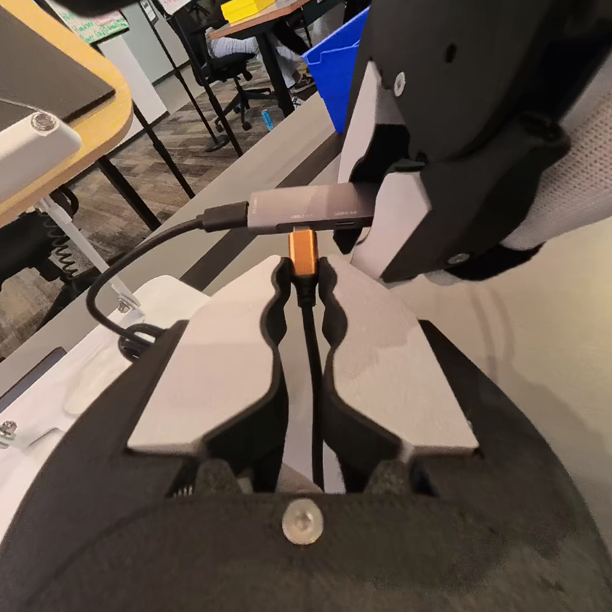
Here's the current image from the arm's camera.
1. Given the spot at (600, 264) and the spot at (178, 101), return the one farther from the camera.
The spot at (178, 101)
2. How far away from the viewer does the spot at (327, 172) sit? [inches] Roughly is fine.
16 inches
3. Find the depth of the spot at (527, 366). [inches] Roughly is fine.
7 inches
